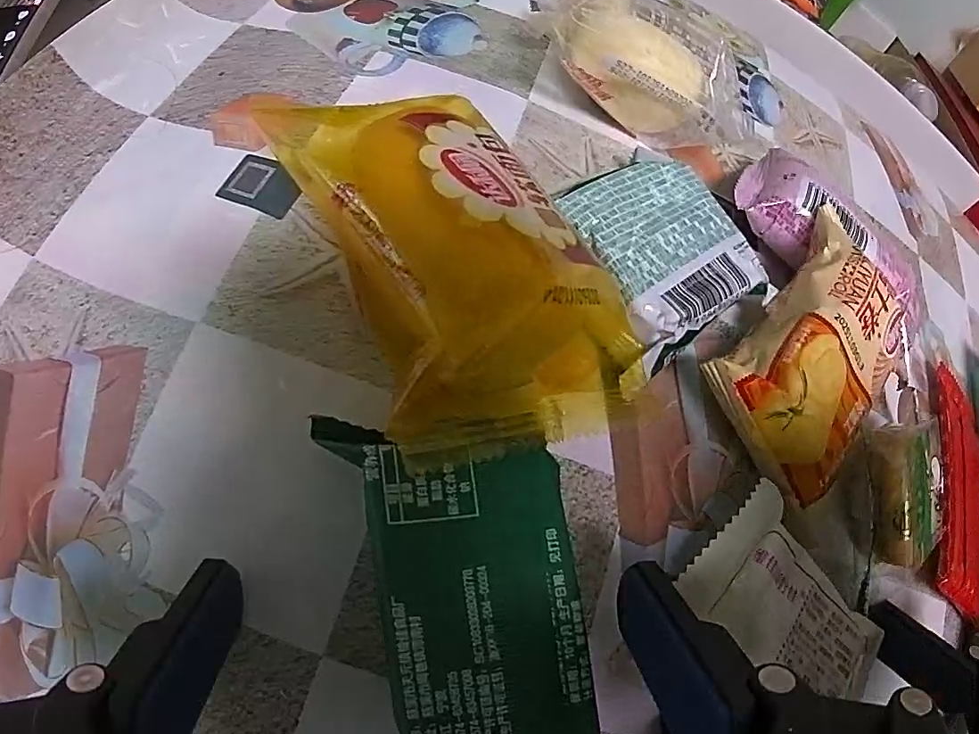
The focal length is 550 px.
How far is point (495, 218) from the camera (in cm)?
9.9
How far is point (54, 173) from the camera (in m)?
0.134
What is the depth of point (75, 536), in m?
0.114
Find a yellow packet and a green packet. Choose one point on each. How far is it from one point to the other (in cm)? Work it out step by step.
Yellow packet: pixel (499, 325), depth ~ 9.6 cm
Green packet: pixel (480, 598), depth ~ 10.1 cm
Difference in the image plane ~ 5.1 cm
Depth difference = 10.1 - 9.6 = 0.5 cm
Total distance = sqrt(difference in the image plane**2 + depth difference**2) = sqrt(5.1**2 + 0.5**2) = 5.1 cm
